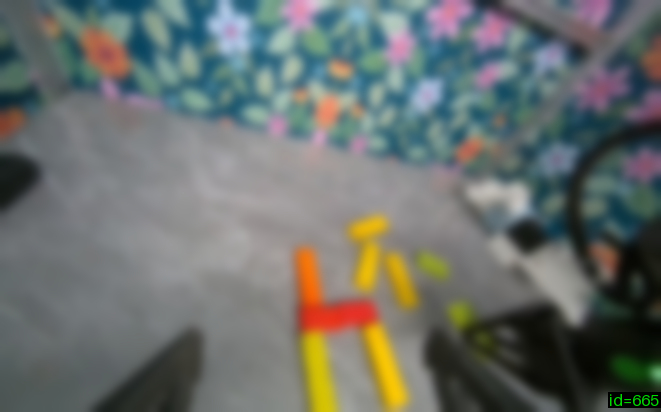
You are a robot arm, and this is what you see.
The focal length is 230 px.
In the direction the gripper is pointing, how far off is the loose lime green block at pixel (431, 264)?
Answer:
29.5 centimeters in the pointing direction.
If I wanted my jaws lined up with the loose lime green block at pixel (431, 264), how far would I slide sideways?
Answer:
Maybe 22.1 centimeters to the right.
